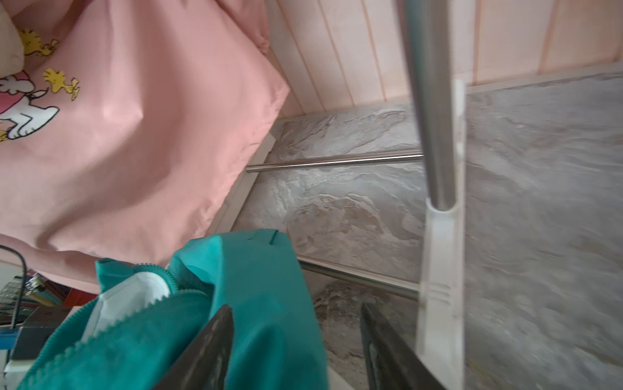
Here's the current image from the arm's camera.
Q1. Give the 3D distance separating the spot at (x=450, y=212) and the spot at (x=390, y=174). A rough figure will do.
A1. Looks like 12 cm.

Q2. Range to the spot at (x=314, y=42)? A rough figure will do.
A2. Somewhere near 41 cm.

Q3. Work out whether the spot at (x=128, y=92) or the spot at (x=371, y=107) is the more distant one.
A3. The spot at (x=371, y=107) is the more distant one.

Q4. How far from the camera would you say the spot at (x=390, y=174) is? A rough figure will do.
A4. Around 32 cm.

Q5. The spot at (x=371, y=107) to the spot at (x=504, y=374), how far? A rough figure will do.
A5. Somewhere around 38 cm.

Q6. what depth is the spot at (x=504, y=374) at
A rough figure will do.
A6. Estimated at 17 cm.

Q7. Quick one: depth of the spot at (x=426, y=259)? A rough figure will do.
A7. Roughly 21 cm.

